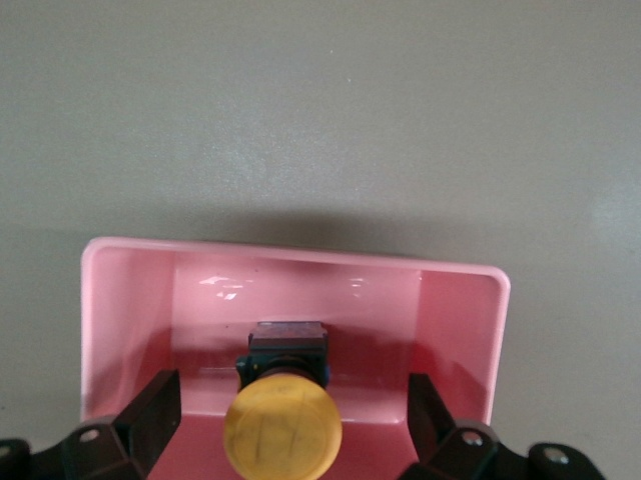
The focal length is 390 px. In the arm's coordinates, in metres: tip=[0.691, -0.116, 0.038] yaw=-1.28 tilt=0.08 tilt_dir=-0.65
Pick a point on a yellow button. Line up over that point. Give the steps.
Yellow button: at (282, 430)
Going straight down, the gripper lands at: (297, 382)
Error right in the picture ≈ -0.005 m
Error up in the picture ≈ 0.001 m
Picture right, in the arm's axes = (cos(yaw), sin(yaw)) = (cos(-1.28), sin(-1.28)) = (0.287, -0.958)
Picture up, in the arm's axes = (-sin(yaw), cos(yaw)) = (0.958, 0.287)
Move = error right × picture right + error up × picture up = -0.005 × (0.287, -0.958) + 0.001 × (0.958, 0.287) = (0.000, 0.005) m
New position = tip + move = (0.691, -0.116) + (0.000, 0.005) = (0.691, -0.111) m
Length of the move = √(0.000² + 0.005²) = 0.005 m
Lined up to begin with (within 0.02 m)? 0.005 < 0.02, so yes
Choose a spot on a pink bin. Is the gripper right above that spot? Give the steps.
Pink bin: at (130, 300)
Going straight down, the gripper lands at: (297, 382)
Error right in the picture ≈ -0.064 m
Error up in the picture ≈ 0.039 m
Picture right, in the arm's axes = (cos(yaw), sin(yaw)) = (cos(-1.28), sin(-1.28)) = (0.287, -0.958)
Picture up, in the arm's axes = (-sin(yaw), cos(yaw)) = (0.958, 0.287)
Move = error right × picture right + error up × picture up = -0.064 × (0.287, -0.958) + 0.039 × (0.958, 0.287) = (0.019, 0.073) m
New position = tip + move = (0.691, -0.116) + (0.019, 0.073) = (0.710, -0.043) m
Length of the move = √(0.019² + 0.073²) = 0.075 m
Lined up (within 0.02 m)? 0.075 ≥ 0.02, so no
